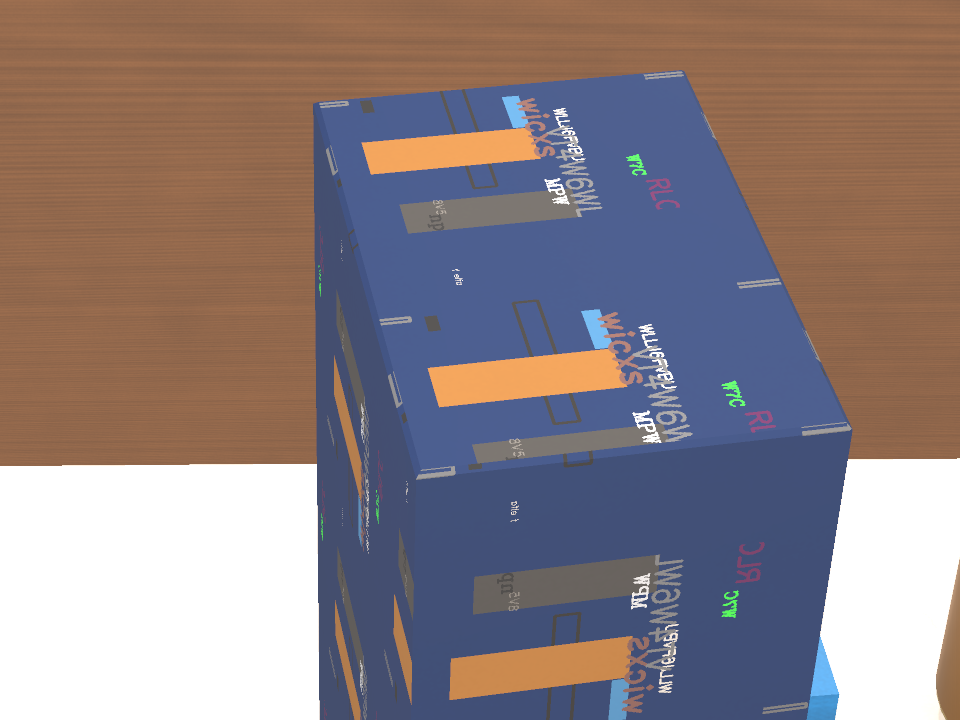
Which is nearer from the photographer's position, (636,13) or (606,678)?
(606,678)

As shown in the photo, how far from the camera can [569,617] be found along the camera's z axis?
0.377 metres

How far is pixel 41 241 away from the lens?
38.66 inches

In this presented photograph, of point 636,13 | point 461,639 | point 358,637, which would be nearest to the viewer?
point 461,639

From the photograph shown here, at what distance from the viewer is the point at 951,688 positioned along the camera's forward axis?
55.3 cm

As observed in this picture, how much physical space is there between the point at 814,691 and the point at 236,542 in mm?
142

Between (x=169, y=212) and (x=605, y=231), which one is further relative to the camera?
(x=169, y=212)

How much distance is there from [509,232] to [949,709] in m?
0.207

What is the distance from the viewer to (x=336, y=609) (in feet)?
1.520

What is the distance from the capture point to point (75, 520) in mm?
604

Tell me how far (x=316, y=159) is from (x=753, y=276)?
0.254ft

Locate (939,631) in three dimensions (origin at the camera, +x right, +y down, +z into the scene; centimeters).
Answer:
(10.1, 5.9, 58.5)

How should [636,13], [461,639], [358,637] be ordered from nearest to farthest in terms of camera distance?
[461,639]
[358,637]
[636,13]

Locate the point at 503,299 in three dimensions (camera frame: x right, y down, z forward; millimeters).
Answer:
(3, -9, 383)

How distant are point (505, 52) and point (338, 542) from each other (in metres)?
0.509

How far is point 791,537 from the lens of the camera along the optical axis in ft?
1.233

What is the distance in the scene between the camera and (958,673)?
0.548 m

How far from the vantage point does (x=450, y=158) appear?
1.345 feet

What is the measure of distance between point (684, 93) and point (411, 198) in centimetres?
5.2

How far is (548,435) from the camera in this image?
1.183 ft

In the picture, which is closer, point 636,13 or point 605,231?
point 605,231

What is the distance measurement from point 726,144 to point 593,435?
2.028 feet

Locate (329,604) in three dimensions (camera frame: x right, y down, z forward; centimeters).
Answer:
(-2.7, 4.3, 47.3)
